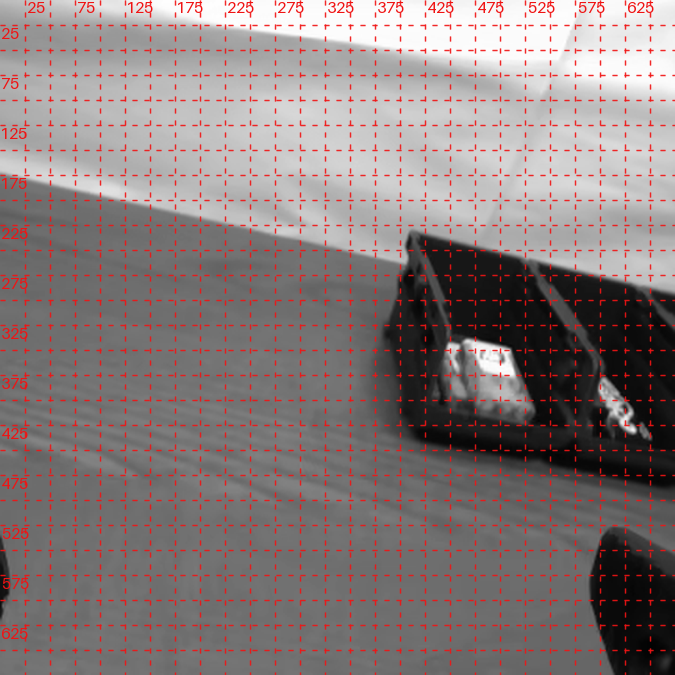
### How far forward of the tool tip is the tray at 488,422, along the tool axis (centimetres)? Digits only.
24.7

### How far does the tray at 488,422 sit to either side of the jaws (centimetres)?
10.8 to the right

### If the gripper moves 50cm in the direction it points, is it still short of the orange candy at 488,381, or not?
No.

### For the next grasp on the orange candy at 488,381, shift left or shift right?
right

